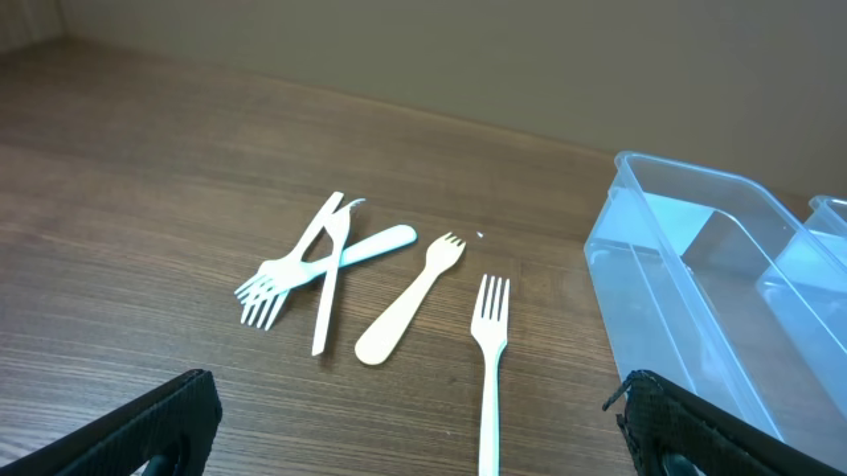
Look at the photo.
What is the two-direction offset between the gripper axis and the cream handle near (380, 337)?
Left by 29 millimeters, then down by 114 millimeters.

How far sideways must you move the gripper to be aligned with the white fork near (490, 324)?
Right by 49 millimeters.

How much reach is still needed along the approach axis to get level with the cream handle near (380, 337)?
About 159 millimeters.

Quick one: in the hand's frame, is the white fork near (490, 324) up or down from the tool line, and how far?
Down by 123 millimeters.

